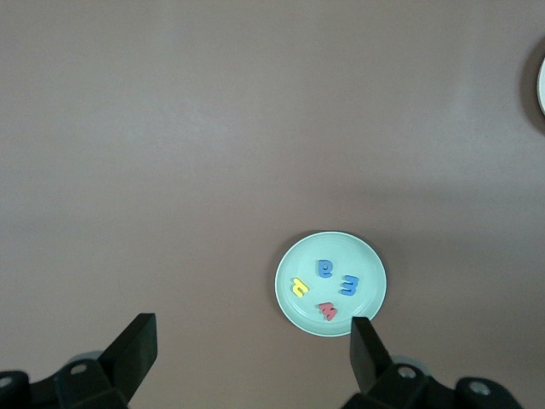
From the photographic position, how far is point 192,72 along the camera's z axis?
0.571m

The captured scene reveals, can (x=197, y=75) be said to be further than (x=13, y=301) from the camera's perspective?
No

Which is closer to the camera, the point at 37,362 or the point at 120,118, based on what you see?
the point at 120,118

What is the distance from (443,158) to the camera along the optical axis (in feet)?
1.908

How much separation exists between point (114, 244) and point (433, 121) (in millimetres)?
622

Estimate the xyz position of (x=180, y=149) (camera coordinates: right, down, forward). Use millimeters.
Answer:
(-170, -105, 591)

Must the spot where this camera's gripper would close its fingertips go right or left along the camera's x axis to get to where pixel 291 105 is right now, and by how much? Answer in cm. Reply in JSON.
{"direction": "right", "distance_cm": 3.9}

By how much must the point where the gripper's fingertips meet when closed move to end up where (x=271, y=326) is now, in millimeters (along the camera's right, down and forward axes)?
(3, 167, 473)

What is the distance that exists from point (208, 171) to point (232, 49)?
0.701 ft

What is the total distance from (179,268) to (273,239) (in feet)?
0.618

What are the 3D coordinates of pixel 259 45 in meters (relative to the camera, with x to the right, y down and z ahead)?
(-0.027, -0.278, 0.561)

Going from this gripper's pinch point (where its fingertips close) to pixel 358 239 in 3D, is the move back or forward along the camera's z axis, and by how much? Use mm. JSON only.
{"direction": "forward", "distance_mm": 422}

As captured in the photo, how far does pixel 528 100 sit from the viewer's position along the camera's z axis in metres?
0.564

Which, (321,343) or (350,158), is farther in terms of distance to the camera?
(321,343)

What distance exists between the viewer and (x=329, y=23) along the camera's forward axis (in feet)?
1.815

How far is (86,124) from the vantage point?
0.588 m

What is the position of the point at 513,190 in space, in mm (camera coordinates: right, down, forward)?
(427, -32, 587)

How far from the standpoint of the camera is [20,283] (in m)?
0.635

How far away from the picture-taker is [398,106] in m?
0.570

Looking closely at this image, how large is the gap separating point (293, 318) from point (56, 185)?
0.504 m

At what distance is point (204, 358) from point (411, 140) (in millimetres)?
568

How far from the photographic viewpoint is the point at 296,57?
562 millimetres

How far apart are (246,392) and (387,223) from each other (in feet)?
1.423

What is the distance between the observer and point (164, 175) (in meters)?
0.599

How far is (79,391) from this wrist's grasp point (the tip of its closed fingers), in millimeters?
85
